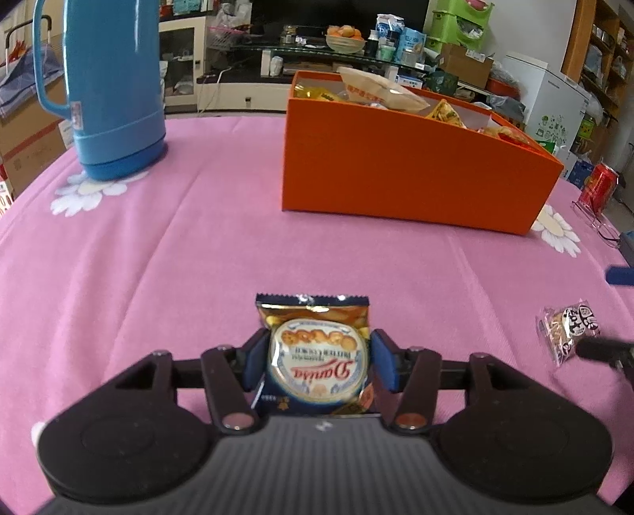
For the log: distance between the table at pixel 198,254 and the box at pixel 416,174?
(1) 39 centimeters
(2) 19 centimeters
2
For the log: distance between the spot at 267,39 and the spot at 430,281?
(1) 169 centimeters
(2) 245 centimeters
1
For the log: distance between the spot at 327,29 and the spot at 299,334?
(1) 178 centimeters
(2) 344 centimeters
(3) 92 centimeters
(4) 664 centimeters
1
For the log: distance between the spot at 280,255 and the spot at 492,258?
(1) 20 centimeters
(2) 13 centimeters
1
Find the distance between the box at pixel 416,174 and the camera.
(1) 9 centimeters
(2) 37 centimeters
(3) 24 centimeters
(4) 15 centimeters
3
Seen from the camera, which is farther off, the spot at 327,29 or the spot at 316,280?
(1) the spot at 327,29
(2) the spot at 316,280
1
